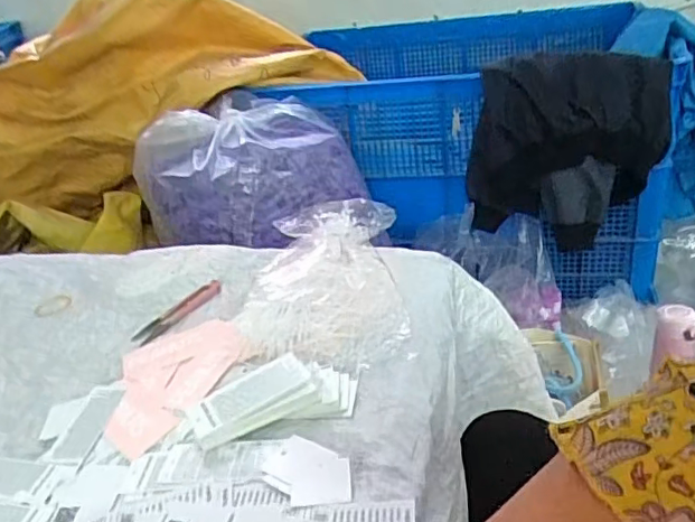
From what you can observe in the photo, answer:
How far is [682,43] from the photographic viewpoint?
1216 millimetres

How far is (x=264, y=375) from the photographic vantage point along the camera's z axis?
50.3 centimetres

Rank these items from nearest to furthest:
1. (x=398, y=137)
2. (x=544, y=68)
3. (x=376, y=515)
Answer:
(x=376, y=515), (x=544, y=68), (x=398, y=137)

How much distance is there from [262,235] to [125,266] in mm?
411

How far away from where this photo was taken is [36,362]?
60.5cm

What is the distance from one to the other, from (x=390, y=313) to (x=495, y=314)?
19.9 cm

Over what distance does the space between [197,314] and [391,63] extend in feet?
3.70

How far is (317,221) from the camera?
723mm

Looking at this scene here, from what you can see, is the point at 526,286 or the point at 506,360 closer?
the point at 506,360

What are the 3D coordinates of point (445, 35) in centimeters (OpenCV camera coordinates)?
(25.4, -58.1, 161.4)

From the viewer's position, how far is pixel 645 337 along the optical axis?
1.24 metres

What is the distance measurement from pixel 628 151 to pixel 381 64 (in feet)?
2.13

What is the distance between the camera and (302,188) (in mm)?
1124

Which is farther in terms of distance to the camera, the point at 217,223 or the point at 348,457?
the point at 217,223

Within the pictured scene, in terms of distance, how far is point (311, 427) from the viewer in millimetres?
482

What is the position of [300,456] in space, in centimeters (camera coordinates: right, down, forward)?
(-3.4, 14.1, 45.7)

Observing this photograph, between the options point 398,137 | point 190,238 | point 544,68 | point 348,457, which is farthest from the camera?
point 398,137

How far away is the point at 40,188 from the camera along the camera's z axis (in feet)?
4.43

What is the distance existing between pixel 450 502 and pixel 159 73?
3.387 feet

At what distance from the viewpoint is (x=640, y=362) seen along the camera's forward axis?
1207mm

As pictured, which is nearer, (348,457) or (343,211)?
(348,457)

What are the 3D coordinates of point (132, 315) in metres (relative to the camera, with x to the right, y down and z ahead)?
(-0.220, 0.056, 0.656)

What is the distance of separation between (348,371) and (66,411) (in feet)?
0.79
